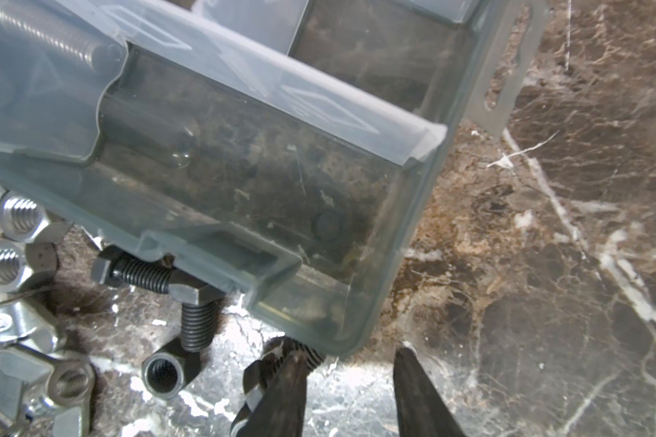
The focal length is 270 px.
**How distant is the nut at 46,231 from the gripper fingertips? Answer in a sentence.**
Right now, the nut at 46,231 is 15.3 cm from the gripper tips.

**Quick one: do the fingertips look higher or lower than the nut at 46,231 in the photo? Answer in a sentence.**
In the photo, the fingertips appear lower than the nut at 46,231.

